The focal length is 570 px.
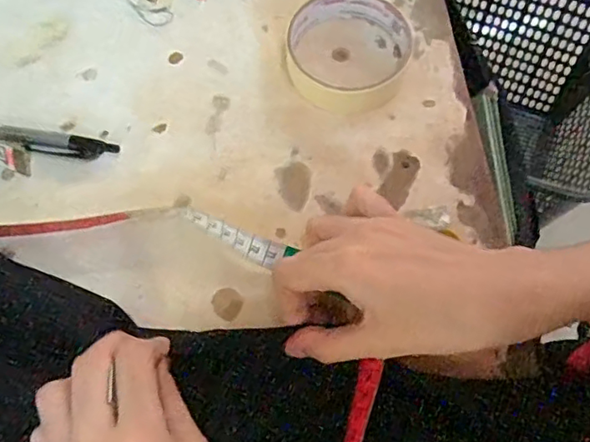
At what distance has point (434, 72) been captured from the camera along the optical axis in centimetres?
38.5

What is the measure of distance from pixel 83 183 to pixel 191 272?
9.1 cm

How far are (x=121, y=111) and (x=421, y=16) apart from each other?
0.218 meters

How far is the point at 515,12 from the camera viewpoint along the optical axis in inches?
40.94

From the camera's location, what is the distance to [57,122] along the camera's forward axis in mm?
381

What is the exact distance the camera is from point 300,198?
0.355m

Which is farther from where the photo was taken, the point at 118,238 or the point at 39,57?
the point at 39,57

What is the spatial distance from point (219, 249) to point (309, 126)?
0.323 feet

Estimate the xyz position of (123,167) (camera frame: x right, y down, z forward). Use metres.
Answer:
(-0.105, -0.034, 0.365)

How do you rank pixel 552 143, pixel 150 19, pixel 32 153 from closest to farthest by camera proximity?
pixel 32 153
pixel 150 19
pixel 552 143

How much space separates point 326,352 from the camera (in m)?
0.292

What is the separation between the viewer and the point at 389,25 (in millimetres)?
393

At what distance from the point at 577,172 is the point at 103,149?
33.28 inches

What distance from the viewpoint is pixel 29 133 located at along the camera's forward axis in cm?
37.4

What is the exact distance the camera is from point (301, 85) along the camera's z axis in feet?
1.241

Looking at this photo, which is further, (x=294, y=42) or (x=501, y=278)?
(x=294, y=42)

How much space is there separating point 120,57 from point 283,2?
0.119 metres

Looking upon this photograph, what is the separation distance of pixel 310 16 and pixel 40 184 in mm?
205

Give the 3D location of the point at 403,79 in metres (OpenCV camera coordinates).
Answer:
(0.074, -0.096, 0.383)

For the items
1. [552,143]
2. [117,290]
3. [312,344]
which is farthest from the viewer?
[552,143]

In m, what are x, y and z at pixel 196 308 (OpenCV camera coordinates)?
(-0.055, 0.050, 0.331)

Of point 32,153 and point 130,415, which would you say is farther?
point 32,153

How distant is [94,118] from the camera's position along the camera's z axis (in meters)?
0.380
